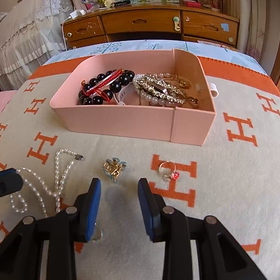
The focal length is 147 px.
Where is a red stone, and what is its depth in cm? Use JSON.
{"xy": [168, 173], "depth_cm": 13.1}
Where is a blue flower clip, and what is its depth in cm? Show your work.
Pixel: (114, 169)
Edge pixels: (104, 162), (121, 173)
Size in the image = sqrt((121 - 104)^2 + (173 - 162)^2) = 20 px
Actual size: about 1.9 cm
Distance from the camera = focal length * actual size / size in the image = 147 * 1.9 / 20 = 14.0 cm
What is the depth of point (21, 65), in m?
1.091
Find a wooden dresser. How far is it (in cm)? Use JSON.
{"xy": [142, 24], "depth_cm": 64.9}
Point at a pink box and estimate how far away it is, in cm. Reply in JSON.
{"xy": [118, 122], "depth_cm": 14.6}
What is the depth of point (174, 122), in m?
0.122
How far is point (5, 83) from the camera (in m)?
1.469
